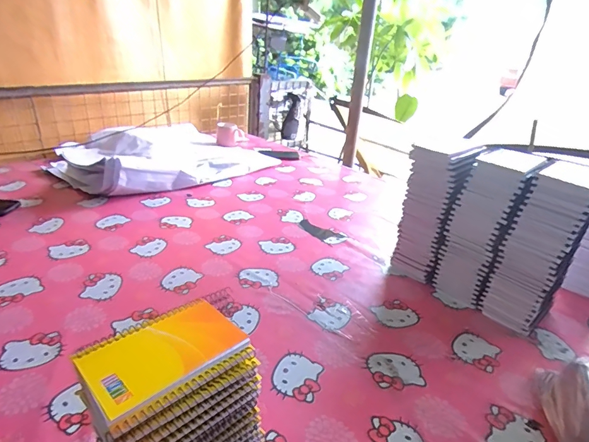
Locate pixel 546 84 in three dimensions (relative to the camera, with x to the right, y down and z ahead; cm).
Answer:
(100.4, -54.3, 156.2)

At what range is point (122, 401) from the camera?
0.972 ft

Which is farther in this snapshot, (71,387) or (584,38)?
(584,38)

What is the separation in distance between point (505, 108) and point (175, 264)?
1.569m

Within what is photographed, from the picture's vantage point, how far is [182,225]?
0.986 metres

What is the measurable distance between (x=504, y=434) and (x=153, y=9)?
6.137 feet

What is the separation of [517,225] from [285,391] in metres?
0.473

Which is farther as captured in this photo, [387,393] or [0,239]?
[0,239]

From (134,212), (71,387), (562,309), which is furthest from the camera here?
(134,212)

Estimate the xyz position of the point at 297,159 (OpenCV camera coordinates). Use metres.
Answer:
(0.012, -0.244, 1.536)

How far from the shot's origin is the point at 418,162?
752 millimetres

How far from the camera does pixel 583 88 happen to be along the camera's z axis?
4.935 feet

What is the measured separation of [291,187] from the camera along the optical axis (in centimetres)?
127.3

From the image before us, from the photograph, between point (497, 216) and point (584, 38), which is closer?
point (497, 216)

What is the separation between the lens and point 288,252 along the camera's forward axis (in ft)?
2.966

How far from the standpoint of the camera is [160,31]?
1.732 metres

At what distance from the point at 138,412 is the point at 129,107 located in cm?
147.6

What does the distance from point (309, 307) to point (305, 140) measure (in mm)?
1828

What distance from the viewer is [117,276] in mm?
762

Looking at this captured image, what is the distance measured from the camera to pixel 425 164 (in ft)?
2.422

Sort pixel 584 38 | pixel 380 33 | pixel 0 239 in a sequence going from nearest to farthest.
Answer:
pixel 0 239 < pixel 584 38 < pixel 380 33

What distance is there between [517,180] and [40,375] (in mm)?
802

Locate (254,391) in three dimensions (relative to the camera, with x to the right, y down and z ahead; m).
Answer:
(-0.038, 0.163, 0.369)
